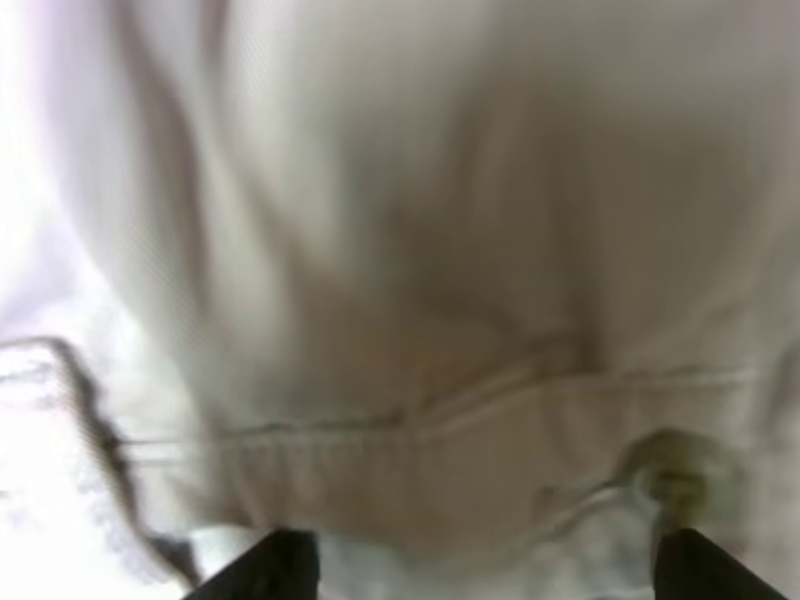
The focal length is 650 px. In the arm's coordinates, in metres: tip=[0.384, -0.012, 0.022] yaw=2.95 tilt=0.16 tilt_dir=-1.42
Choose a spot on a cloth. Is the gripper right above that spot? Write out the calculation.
Cloth: at (435, 229)
Spot straight below the gripper: (492, 476)
Error right in the image: about -0.010 m
Error up in the image: about 0.045 m
Image right, in the arm's axes = (cos(yaw), sin(yaw)) = (cos(2.95), sin(2.95)) = (-0.982, 0.190)
Image up, in the arm's axes = (-sin(yaw), cos(yaw)) = (-0.190, -0.982)
Move = error right * image right + error up * image up = -0.010 * (-0.982, 0.190) + 0.045 * (-0.190, -0.982) = (0.001, -0.046) m
Goal = tip + move = (0.384, -0.012) + (0.001, -0.046) = (0.385, -0.058) m
Length of the move = sqrt(0.001^2 + (-0.046)^2) = 0.046 m
Lined up (within 0.02 m)? 0.046 >= 0.02, so no
